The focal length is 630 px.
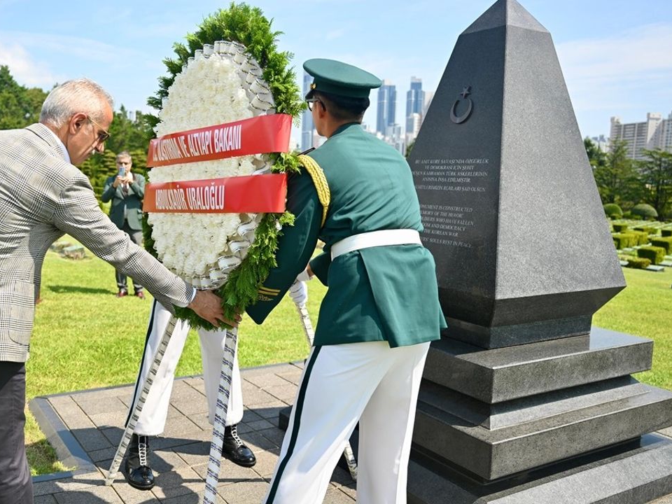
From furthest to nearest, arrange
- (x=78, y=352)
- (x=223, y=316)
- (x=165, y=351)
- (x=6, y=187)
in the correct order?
(x=78, y=352) > (x=165, y=351) > (x=223, y=316) > (x=6, y=187)

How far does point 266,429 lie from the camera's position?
451 centimetres

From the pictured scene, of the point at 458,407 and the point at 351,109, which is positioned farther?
the point at 458,407

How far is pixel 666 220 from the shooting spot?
47.2 m

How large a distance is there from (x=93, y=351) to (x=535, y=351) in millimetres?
4605

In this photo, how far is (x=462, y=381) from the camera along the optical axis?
3460 mm

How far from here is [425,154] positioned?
13.5 ft

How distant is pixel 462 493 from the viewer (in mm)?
3292

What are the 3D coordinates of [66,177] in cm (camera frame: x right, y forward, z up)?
(-103, 237, 28)

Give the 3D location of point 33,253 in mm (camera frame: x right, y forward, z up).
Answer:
(-1168, 2385, -4)

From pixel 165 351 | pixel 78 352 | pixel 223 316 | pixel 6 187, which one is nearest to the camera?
pixel 6 187

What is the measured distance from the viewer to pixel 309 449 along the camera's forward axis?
2.36 metres

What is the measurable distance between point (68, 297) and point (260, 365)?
4475 mm

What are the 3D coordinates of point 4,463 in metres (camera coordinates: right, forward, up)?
(-1.27, 2.37, -0.81)

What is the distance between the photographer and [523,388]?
11.3 feet

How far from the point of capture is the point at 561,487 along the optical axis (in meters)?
3.42

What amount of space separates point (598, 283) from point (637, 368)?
65 centimetres

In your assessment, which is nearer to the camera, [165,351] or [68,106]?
[68,106]

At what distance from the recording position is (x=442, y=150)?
3.99 m

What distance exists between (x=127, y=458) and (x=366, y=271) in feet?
7.38

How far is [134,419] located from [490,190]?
2340mm

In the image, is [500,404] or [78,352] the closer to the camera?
[500,404]

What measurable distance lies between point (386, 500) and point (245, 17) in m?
2.09
